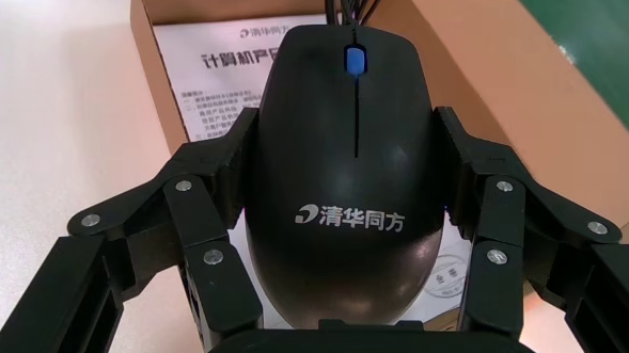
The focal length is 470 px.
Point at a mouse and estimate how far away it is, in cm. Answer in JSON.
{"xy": [348, 170], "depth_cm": 12.5}
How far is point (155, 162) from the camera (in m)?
0.25
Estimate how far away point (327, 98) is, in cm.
13.6
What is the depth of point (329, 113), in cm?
13.4
